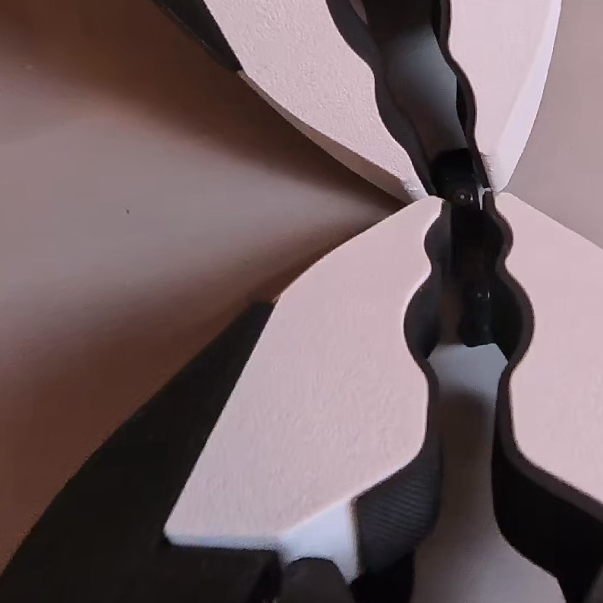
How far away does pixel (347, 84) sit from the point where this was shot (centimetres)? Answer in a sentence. The distance between the lens and pixel (347, 84) is 12.2 cm.
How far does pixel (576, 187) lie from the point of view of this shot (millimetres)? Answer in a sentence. From where the picture was taken, pixel (576, 187) is about 145 mm away.
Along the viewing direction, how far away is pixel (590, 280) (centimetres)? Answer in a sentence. The range from the camera to pixel (590, 280) is 9.1 cm.
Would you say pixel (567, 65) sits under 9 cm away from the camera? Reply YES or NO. NO
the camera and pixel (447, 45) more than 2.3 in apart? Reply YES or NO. YES
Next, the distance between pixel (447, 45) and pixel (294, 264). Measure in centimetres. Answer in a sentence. A string stretched from pixel (447, 45) to pixel (294, 264) would measure 7.2 cm.
